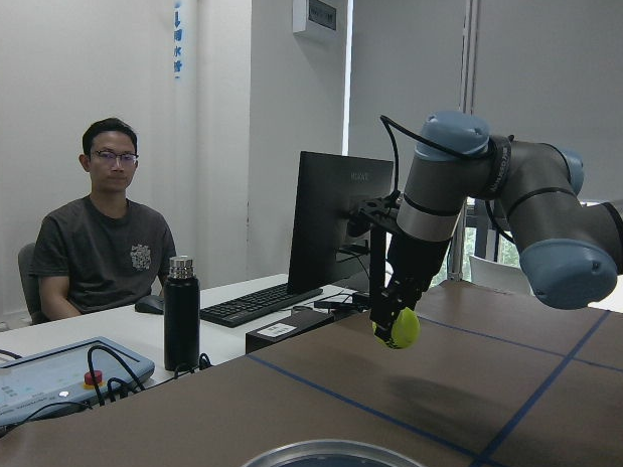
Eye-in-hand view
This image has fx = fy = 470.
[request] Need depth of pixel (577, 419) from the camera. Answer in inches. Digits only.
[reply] 24
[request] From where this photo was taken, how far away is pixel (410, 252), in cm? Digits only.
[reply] 60
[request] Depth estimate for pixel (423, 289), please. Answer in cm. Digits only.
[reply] 64
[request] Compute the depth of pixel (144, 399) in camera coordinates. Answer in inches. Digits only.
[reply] 24
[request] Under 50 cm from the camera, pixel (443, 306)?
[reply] no
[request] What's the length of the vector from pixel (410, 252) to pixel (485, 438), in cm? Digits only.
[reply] 24
